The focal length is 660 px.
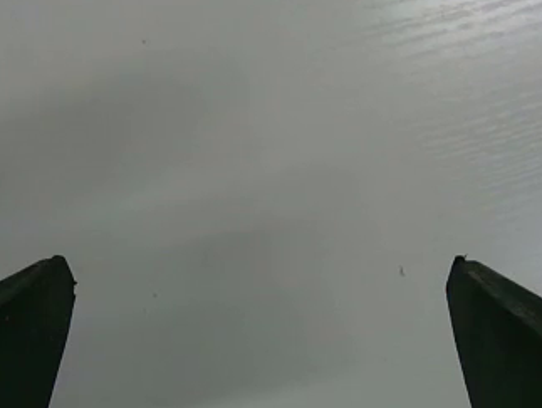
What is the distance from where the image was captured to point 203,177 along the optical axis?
257 mm

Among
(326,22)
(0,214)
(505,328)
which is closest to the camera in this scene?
(505,328)

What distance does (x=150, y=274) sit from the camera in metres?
0.266

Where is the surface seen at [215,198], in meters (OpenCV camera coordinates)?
(-0.022, -0.002, 0.258)

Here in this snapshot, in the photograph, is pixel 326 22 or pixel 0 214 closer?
pixel 326 22

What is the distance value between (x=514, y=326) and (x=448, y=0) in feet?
0.539

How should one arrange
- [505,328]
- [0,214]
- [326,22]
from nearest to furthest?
[505,328] < [326,22] < [0,214]

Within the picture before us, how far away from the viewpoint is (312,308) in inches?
10.47

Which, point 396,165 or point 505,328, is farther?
point 396,165

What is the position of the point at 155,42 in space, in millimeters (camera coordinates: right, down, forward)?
(-43, -61, 247)

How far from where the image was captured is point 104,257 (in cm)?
26.6

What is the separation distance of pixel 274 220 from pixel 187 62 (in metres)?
0.069

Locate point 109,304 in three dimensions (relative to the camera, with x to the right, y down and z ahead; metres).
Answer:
(-0.065, 0.041, 0.270)

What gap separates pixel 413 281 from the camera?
261 millimetres

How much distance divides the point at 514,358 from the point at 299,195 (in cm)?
15.4

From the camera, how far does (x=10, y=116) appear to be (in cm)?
25.6

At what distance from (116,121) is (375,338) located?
0.134 m

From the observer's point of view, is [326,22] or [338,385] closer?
[326,22]

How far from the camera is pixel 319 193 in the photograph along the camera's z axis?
0.839 feet

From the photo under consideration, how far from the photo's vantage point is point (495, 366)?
0.116 meters

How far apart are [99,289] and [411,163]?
0.441 ft

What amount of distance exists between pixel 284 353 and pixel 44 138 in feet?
0.421

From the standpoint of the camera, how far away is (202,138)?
0.254 metres
